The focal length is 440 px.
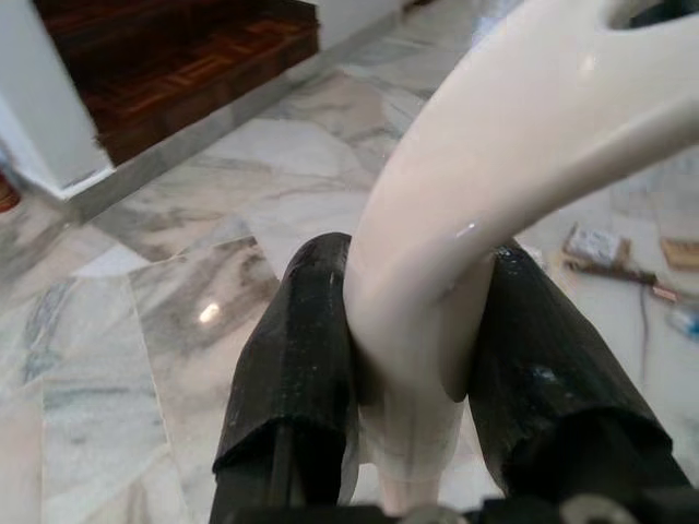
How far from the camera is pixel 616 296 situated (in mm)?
954

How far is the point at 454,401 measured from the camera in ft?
0.26

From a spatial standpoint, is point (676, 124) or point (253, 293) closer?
point (676, 124)

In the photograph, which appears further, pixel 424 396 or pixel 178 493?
pixel 178 493

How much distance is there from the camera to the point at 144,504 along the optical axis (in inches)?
28.39

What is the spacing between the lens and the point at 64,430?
80.3cm

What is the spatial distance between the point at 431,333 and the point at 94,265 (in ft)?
3.86

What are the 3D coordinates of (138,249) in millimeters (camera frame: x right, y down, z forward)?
(-522, -15, 1090)

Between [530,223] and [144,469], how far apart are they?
33.81 inches

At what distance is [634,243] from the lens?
3.499ft

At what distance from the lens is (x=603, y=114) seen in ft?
0.23

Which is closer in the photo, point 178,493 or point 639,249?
point 178,493

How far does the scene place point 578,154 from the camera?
0.237 ft

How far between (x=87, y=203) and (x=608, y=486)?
1310mm

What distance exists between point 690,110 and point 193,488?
0.84 meters

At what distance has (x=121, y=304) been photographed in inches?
38.45

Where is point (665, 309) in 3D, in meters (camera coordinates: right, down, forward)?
(0.675, 0.115, 0.932)

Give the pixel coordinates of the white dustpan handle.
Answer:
[458, 239]
